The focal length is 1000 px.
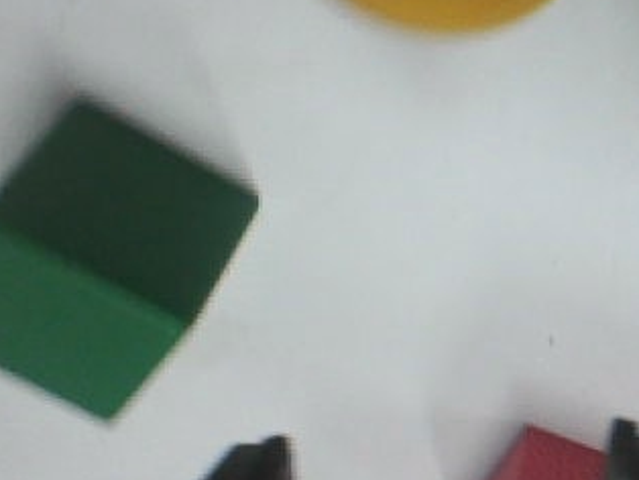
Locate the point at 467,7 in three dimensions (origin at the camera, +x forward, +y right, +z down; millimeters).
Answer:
(113, 17, -26)

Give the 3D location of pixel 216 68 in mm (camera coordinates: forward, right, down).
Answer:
(225, -22, -37)

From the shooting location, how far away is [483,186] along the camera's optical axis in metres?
0.22

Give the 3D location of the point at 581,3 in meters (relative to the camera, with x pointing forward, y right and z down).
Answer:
(0.188, 0.050, -0.045)

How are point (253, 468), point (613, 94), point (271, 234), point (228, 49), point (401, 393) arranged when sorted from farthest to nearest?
point (401, 393)
point (271, 234)
point (228, 49)
point (613, 94)
point (253, 468)

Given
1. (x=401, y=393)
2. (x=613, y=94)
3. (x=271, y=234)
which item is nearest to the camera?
(x=613, y=94)

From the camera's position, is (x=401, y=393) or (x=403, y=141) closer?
(x=403, y=141)

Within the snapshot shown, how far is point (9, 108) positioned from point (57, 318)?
0.06 metres

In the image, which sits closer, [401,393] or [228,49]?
[228,49]

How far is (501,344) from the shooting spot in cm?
25.4

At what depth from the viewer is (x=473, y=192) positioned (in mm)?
225

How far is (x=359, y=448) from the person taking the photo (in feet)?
0.99

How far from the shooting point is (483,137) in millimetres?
215

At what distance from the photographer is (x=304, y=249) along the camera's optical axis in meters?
0.25

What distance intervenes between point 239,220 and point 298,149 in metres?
0.02

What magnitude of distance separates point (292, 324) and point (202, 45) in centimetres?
8.4

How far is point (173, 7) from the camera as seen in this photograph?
0.22m

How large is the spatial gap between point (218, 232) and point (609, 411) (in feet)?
0.37

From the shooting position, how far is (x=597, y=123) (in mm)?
204

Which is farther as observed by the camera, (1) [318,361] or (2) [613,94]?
(1) [318,361]

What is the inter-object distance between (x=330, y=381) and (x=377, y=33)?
114 millimetres

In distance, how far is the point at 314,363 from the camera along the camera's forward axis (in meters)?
0.28

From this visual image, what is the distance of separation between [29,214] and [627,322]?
0.14m
